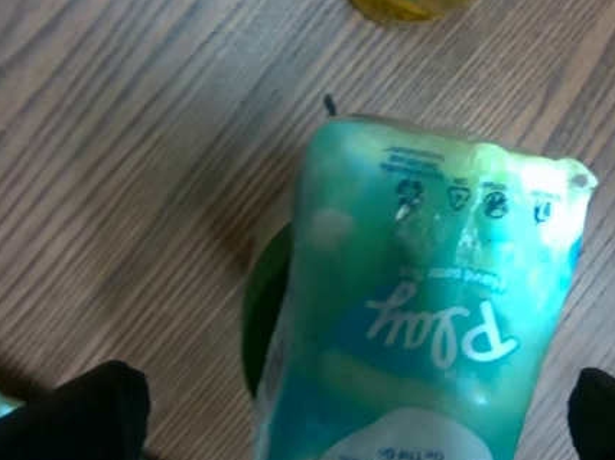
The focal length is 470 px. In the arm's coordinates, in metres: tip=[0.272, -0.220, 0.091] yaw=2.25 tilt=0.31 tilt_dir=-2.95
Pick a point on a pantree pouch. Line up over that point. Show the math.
Pantree pouch: pixel (436, 217)
Where the gripper would land: (348, 389)
Gap right in the image ≈ 0.012 m
Gap up in the image ≈ 0.038 m
Image right, in the arm's axes = (cos(yaw), sin(yaw)) = (cos(2.25), sin(2.25)) = (-0.628, 0.778)
Image up, in the arm's axes = (-sin(yaw), cos(yaw)) = (-0.778, -0.628)
Move = gap right × image right + gap up × image up = 0.012 × (-0.628, 0.778) + 0.038 × (-0.778, -0.628) = (-0.037, -0.015) m
Target = tip + move = (0.272, -0.220) + (-0.037, -0.015) = (0.235, -0.235) m
Length of the move = √((-0.037)² + (-0.015)²) = 0.040 m
Lined up before moving (within 0.02 m)? 0.040 ≥ 0.02, so no
